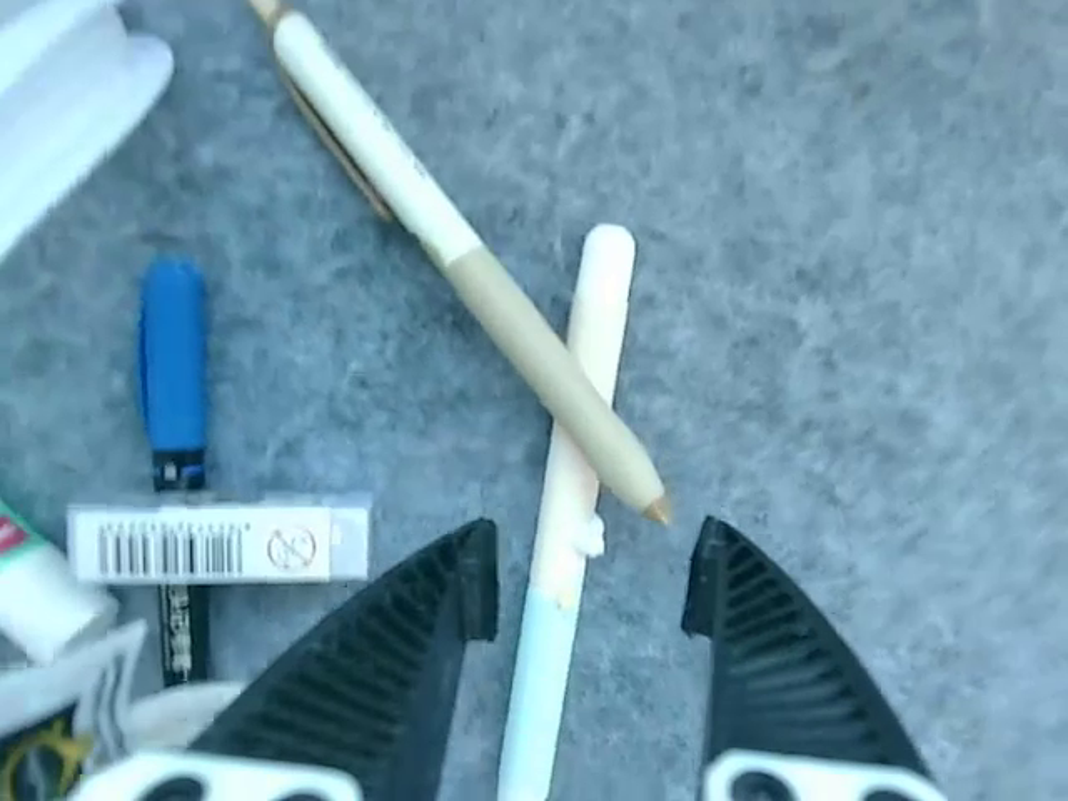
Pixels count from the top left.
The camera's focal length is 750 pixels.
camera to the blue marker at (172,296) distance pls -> 169 mm
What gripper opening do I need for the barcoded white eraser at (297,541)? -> 17 mm
